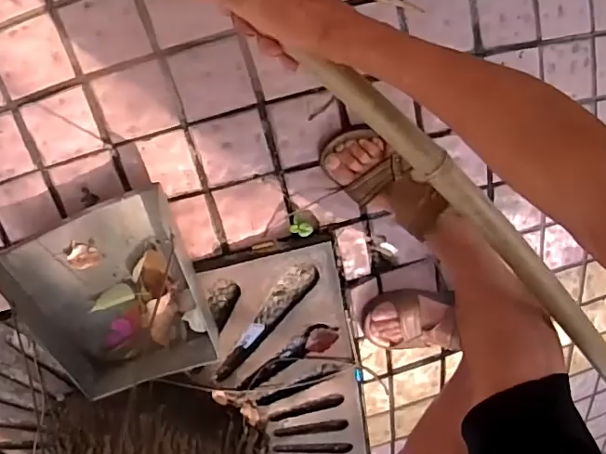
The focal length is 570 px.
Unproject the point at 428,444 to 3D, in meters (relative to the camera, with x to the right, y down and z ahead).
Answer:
(0.141, 0.224, 0.566)

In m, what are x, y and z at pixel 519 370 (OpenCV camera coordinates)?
(0.199, 0.122, 0.477)

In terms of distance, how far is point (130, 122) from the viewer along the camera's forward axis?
29.01 inches

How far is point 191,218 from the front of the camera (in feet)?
2.671

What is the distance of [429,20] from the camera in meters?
0.739

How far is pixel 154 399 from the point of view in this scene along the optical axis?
91.8 cm

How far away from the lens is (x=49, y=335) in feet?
2.663

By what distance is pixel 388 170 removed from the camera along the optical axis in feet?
2.532

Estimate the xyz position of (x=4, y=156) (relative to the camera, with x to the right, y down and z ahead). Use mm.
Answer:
(-414, -105, 722)

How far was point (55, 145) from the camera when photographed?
2.403 ft

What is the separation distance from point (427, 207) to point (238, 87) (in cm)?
30.1

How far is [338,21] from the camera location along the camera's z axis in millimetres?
404

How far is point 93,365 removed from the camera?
33.60 inches

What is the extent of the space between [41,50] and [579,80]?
2.601 ft

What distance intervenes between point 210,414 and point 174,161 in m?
0.463
